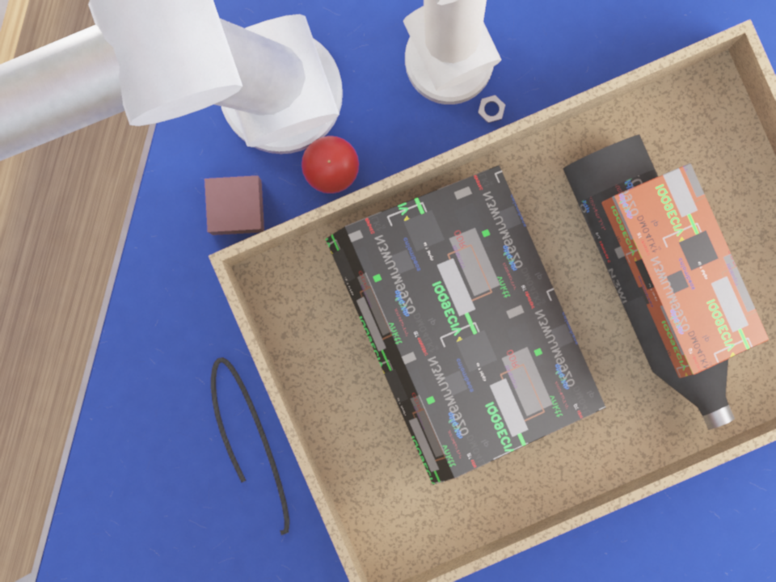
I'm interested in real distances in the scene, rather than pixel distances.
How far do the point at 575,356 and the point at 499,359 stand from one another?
0.287 ft

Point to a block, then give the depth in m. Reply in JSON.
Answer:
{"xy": [234, 205], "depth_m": 2.254}

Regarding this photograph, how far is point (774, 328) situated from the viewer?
90.44 inches

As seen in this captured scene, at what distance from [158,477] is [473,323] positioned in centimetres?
38.3

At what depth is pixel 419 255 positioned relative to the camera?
2.20 metres

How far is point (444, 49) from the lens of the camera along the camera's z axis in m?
2.05

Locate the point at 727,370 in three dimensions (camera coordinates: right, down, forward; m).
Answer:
(0.361, 0.085, 2.296)

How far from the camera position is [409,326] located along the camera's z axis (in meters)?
2.18

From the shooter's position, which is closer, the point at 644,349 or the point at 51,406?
the point at 644,349

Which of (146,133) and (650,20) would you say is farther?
(146,133)

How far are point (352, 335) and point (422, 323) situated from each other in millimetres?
138

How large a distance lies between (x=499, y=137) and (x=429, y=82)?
130 millimetres

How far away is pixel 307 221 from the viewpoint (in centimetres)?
218.8

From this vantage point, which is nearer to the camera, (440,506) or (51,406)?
(440,506)

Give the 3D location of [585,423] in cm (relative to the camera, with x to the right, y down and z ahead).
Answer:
(21.0, 14.0, 229.5)

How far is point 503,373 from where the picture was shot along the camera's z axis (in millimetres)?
2208

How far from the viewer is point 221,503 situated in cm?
229.9

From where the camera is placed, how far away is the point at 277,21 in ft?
7.12
